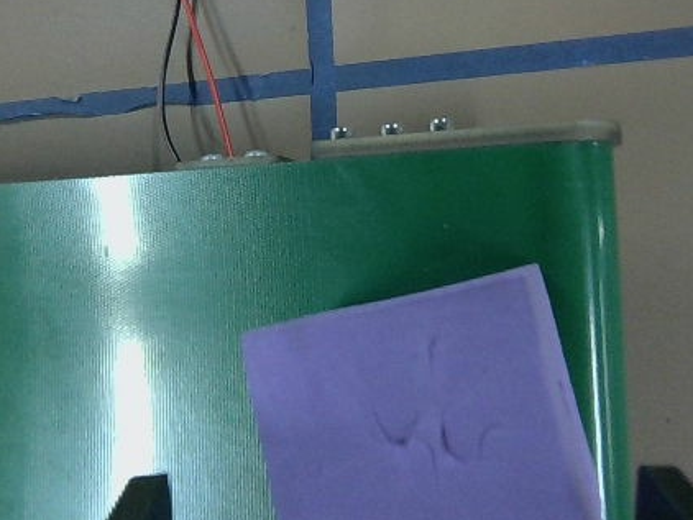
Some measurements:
The camera's distance to the spot at pixel x=490, y=292 comes out to 20.2 centimetres.
In camera coordinates, the spot at pixel x=457, y=476 has a depth of 20.2 centimetres.
Comparing the purple block at x=429, y=451 with the spot at pixel x=120, y=217, the object at greater depth is the spot at pixel x=120, y=217.
Measured point to point, the purple block at x=429, y=451 and the spot at pixel x=565, y=287 are 5.7 centimetres apart.
Seen from the camera, of the spot at pixel x=565, y=287 and the spot at pixel x=133, y=315 the further one is the spot at pixel x=133, y=315.
A string stretched from the spot at pixel x=490, y=292 to the spot at pixel x=457, y=476 would measure 4.9 centimetres.
